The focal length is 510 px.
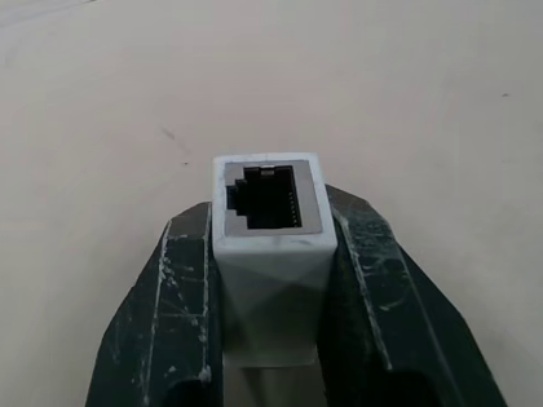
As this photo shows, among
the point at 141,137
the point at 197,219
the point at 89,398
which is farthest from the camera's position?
the point at 141,137

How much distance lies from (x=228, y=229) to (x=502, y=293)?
0.058 m

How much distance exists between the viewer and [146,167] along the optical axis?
13.5 centimetres

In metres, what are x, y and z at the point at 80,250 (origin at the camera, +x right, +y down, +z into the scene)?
(-0.044, 0.011, 0.114)

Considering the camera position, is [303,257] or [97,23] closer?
[303,257]

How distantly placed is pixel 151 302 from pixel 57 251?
6.1 centimetres

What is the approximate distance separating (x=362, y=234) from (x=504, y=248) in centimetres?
4.9

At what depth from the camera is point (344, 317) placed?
2.71 inches

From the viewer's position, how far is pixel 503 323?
0.317 ft

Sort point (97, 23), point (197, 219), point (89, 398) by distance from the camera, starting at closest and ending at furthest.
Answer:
point (89, 398), point (197, 219), point (97, 23)

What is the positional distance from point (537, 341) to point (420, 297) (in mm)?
42

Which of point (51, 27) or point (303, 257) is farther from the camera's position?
point (51, 27)

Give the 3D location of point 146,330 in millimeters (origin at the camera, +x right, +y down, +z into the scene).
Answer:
(-15, 15, 61)

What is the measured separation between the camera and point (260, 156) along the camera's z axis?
84mm

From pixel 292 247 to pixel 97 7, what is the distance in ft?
0.625

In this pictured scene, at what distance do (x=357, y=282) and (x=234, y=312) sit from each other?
22mm

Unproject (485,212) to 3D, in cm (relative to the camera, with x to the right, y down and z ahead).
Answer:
(4.6, 0.2, 11.4)

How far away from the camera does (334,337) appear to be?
0.241 feet

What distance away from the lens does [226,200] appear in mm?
79

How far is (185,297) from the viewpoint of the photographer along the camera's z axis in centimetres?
6.4

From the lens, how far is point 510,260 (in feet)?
0.347

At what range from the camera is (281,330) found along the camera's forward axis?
0.269 feet

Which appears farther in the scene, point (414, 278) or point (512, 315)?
point (512, 315)
